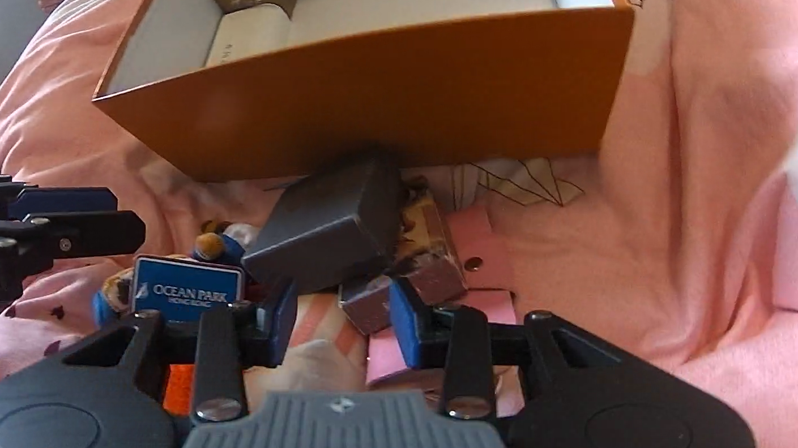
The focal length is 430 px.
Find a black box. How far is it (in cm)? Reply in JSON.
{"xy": [331, 229], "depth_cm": 18.4}
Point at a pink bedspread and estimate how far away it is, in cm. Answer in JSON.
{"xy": [678, 257], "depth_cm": 17.2}
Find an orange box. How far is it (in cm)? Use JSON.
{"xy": [460, 22], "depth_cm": 14.8}
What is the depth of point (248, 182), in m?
0.304
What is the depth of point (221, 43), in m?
0.344
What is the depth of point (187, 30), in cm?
32.2
